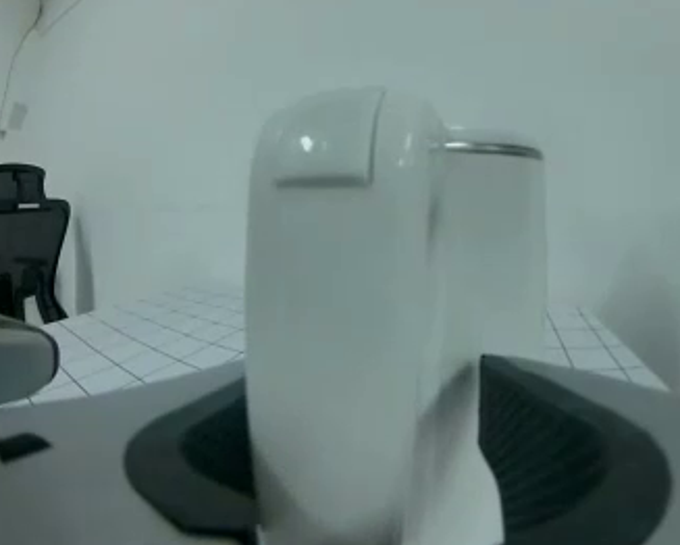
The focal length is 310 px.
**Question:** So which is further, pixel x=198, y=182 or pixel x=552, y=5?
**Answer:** Pixel x=198, y=182.

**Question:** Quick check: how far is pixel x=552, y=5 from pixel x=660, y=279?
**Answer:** 629 millimetres.

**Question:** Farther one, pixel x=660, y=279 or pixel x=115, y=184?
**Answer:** Pixel x=115, y=184.

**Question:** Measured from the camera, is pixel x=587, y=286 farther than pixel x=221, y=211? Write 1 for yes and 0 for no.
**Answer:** 0

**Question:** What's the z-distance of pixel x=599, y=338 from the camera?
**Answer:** 381 millimetres.

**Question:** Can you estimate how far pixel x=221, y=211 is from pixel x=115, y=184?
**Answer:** 544 millimetres.

